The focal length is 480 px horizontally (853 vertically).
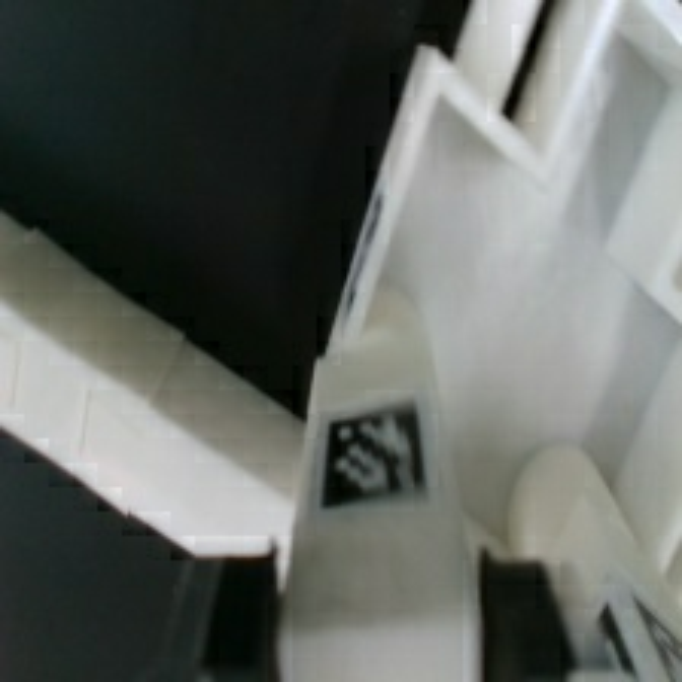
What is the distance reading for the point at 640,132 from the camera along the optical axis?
0.14 metres

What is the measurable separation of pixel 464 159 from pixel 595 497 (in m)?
0.07

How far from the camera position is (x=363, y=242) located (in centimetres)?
13.7

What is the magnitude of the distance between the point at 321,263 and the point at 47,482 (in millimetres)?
105

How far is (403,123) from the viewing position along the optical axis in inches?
5.01

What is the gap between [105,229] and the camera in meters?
0.15

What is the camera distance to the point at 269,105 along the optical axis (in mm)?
143

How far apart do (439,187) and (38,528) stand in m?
0.15

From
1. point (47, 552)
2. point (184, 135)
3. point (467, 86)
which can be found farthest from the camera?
point (47, 552)

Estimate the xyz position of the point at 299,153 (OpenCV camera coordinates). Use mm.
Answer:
(-14, -31, 145)

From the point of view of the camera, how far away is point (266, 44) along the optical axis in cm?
14.0

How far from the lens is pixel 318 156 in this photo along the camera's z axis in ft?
0.48

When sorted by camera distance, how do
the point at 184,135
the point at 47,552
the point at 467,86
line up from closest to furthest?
the point at 467,86
the point at 184,135
the point at 47,552

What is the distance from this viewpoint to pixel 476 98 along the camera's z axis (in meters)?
0.12

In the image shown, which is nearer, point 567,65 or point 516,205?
point 567,65

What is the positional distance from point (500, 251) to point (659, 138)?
47mm

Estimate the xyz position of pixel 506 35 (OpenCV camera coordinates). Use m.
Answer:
(0.041, -0.043, 0.124)

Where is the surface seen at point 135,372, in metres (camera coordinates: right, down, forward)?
(-0.057, 0.006, 0.131)

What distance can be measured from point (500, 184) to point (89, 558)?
15.7 cm

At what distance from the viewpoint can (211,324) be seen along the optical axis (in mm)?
155

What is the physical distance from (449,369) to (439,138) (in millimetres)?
42

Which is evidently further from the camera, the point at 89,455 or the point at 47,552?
the point at 47,552
